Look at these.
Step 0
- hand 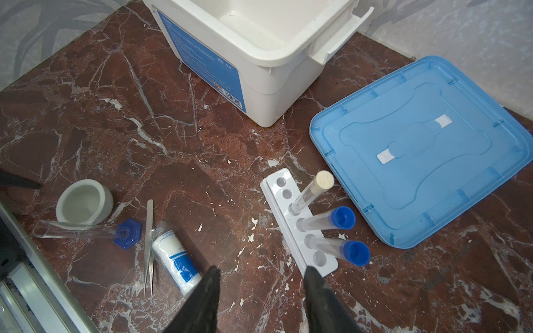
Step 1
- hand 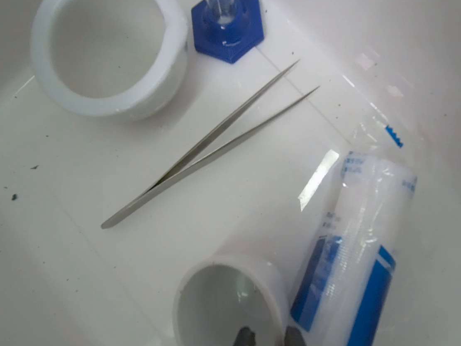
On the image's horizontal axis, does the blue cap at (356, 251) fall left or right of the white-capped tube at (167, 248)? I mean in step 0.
right
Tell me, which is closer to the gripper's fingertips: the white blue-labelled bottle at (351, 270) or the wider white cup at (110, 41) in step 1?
the white blue-labelled bottle
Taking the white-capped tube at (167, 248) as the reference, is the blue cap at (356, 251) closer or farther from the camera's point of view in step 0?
closer
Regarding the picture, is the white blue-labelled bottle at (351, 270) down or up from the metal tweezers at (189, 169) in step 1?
down
